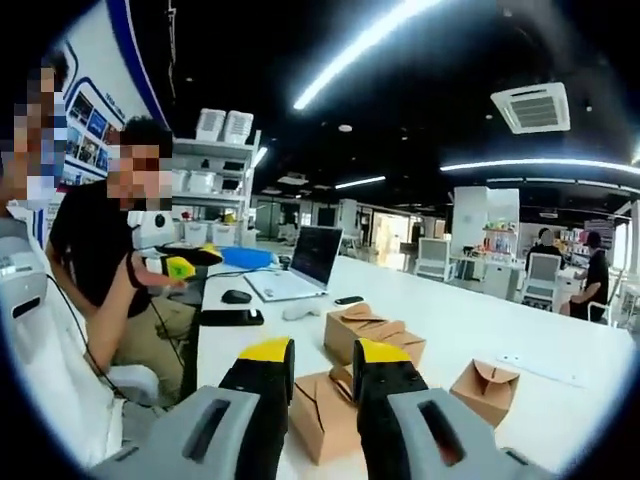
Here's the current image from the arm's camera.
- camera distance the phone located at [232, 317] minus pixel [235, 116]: -4.7 ft
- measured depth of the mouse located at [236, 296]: 2.0 ft
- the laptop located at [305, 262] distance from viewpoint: 3.1 ft
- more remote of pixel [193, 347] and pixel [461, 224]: pixel [461, 224]
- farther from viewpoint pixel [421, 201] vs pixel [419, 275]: pixel [421, 201]
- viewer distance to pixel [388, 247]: 17.7 ft
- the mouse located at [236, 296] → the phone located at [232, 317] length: 0.4 ft
